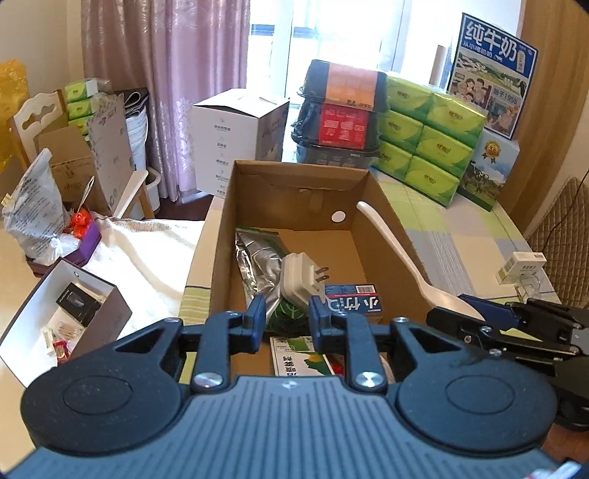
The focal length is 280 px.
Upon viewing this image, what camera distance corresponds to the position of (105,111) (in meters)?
0.797

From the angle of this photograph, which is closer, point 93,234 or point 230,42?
point 93,234

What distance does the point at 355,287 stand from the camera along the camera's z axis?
1.187ft

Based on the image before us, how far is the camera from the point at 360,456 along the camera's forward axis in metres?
0.036

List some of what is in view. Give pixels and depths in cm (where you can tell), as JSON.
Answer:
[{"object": "blue-and-red pack", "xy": [353, 302], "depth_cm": 34.3}, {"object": "silver foil bag", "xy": [258, 258], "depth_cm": 37.0}, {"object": "white plug", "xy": [300, 276], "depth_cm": 32.0}, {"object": "box", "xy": [217, 236]}]

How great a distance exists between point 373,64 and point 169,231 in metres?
1.466

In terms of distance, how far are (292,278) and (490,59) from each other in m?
0.683

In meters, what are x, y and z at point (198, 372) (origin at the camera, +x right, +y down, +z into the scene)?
(-0.023, 0.036, 0.062)

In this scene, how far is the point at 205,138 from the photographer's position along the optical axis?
449 mm

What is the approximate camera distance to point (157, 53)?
1067mm

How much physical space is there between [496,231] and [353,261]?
0.444 m

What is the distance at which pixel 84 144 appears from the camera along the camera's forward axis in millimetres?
699

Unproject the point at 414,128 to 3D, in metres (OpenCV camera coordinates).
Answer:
(0.293, -0.248, 0.562)

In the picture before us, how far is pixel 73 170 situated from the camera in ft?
2.413

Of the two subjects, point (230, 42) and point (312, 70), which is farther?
point (230, 42)

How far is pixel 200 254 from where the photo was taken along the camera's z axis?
41.6 centimetres

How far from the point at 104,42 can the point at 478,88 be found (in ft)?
5.912

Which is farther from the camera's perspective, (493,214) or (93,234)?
(93,234)
